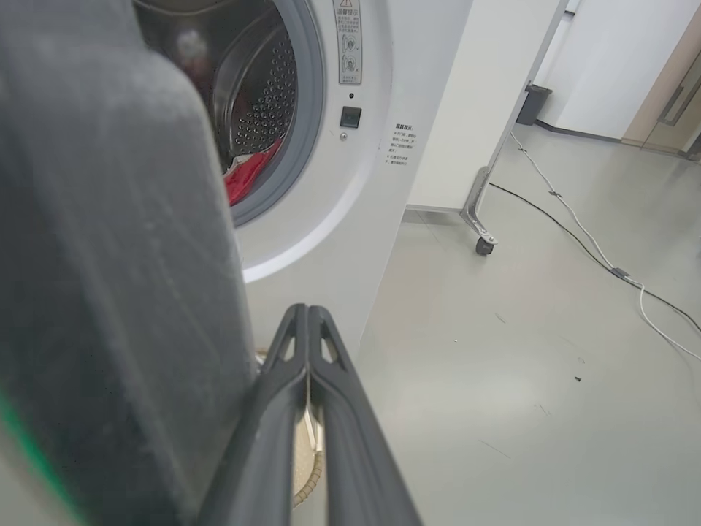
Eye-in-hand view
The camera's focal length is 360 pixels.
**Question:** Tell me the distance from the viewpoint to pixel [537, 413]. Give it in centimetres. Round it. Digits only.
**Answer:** 73

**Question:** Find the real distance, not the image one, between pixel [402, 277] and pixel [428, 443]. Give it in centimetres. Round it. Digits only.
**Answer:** 47

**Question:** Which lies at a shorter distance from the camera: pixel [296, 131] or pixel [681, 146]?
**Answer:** pixel [296, 131]

